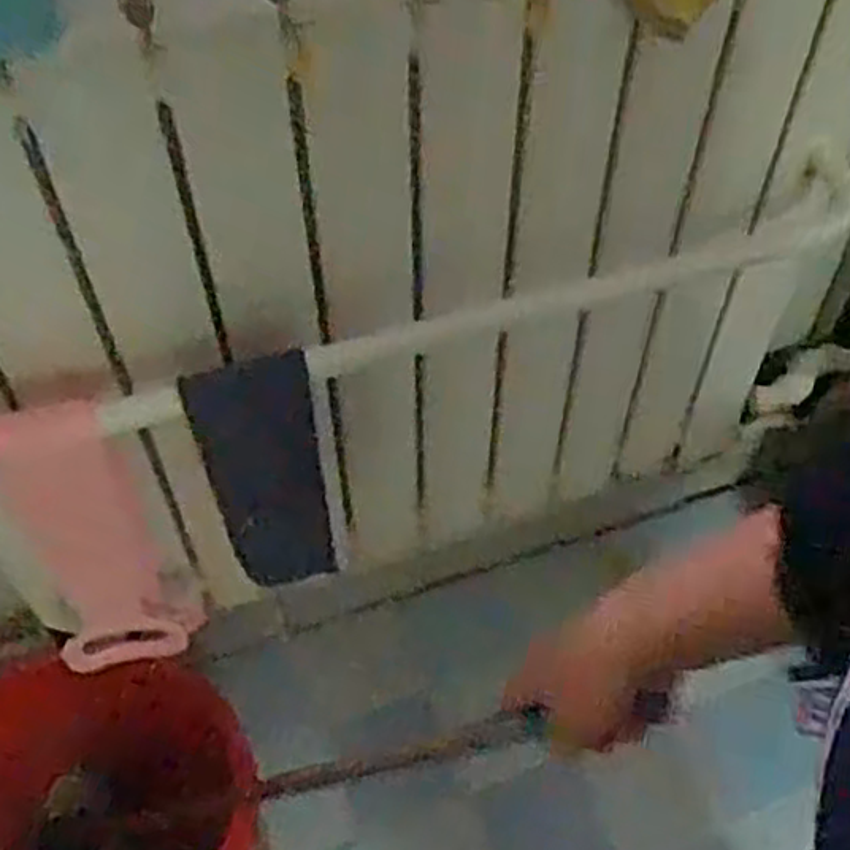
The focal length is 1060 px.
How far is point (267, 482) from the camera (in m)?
0.809
